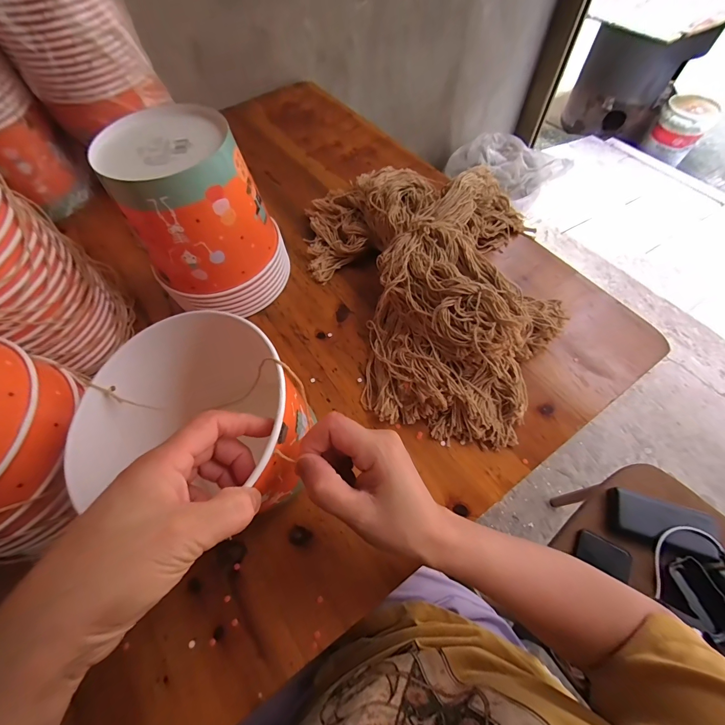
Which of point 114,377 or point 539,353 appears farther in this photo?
point 539,353

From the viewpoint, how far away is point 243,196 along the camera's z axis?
0.358 m

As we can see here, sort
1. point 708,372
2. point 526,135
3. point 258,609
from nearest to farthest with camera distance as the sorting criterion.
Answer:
1. point 258,609
2. point 708,372
3. point 526,135

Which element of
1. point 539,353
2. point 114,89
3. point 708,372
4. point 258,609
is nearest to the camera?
point 258,609

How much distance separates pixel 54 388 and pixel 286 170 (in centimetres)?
49.1

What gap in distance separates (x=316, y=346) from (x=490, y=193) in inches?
12.97

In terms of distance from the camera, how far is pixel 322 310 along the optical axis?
0.448m

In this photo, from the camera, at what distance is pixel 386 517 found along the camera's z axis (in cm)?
21.6

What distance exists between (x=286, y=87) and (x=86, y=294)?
2.114ft

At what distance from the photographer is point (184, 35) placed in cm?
58.9

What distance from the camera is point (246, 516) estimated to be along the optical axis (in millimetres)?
182

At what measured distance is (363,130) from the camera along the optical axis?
0.633m

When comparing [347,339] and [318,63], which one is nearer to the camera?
[347,339]

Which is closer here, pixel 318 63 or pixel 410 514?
pixel 410 514

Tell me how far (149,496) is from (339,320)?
1.025 feet

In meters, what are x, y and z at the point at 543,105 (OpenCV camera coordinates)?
(0.611, -0.865, 1.140)

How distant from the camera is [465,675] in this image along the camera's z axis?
0.302 meters

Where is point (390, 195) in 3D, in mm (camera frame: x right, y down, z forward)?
(38, -222, 449)

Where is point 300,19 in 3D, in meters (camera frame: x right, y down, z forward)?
(-0.124, -0.691, 0.681)

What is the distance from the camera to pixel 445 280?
0.373 meters

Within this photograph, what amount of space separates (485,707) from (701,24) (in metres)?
2.811

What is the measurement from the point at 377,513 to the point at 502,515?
890 millimetres

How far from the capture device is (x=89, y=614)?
0.130 meters
